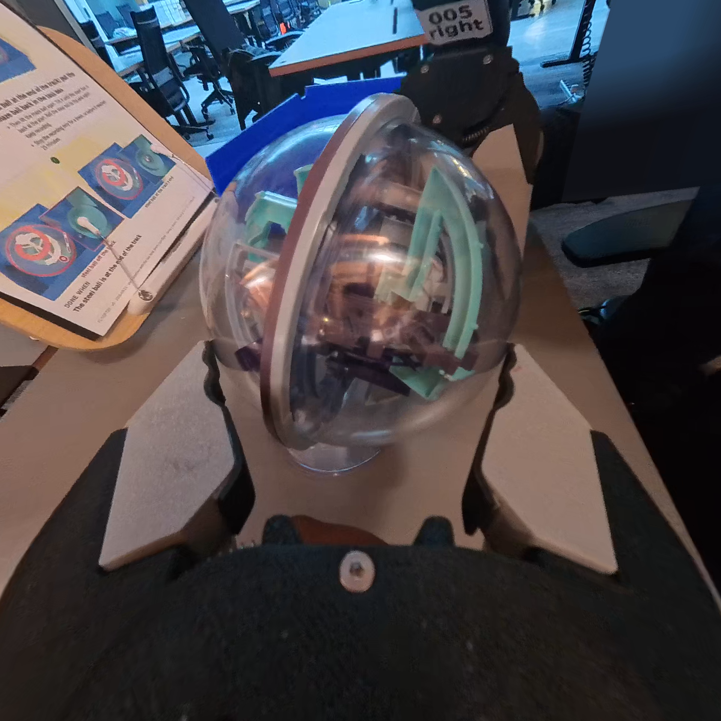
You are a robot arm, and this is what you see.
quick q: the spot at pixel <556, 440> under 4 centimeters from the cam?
No
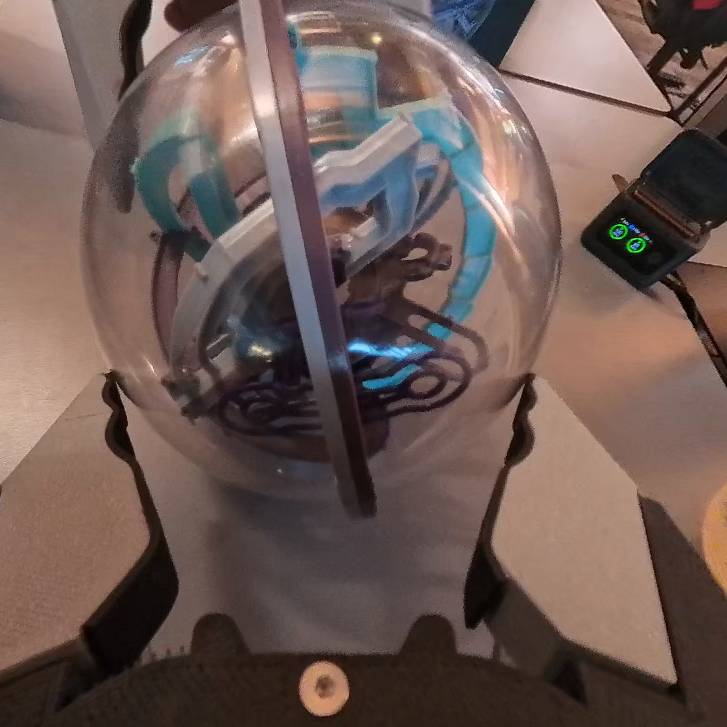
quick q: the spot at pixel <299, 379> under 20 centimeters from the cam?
Yes
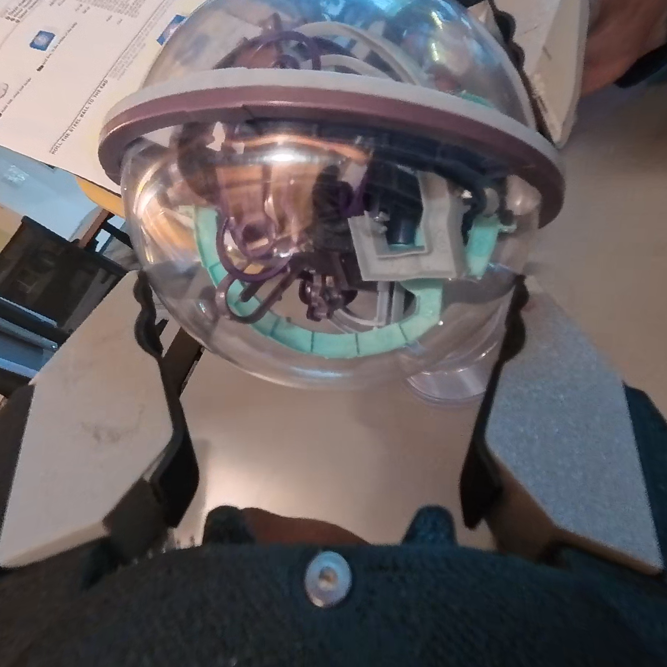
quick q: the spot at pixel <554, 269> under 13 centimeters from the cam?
No
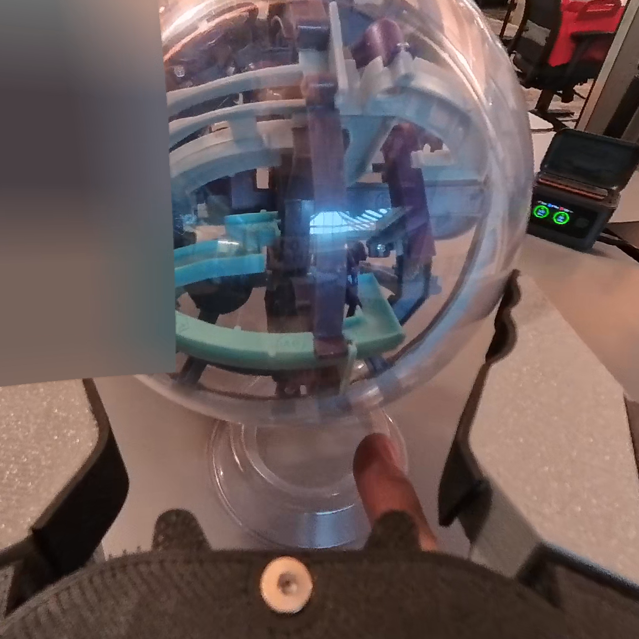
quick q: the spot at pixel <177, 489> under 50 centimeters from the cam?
Yes
